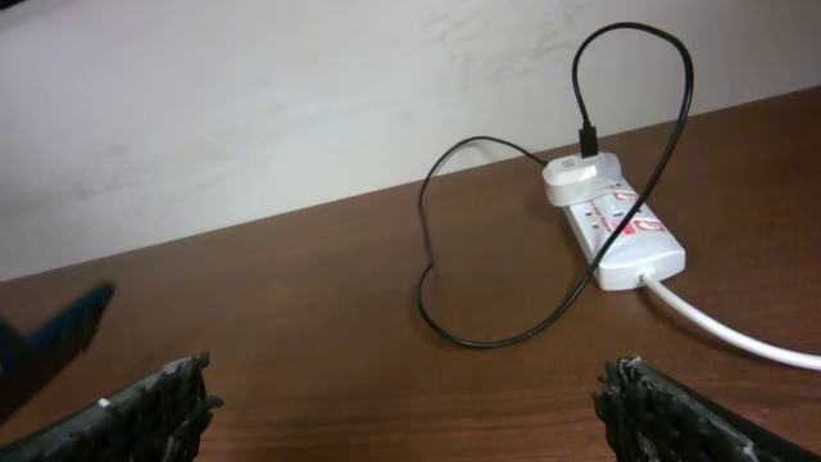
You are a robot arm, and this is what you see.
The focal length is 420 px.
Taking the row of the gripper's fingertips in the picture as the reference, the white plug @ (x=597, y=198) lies above it.
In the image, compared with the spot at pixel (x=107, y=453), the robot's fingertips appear higher.
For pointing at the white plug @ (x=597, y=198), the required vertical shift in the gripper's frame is down.
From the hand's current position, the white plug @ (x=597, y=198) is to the right.
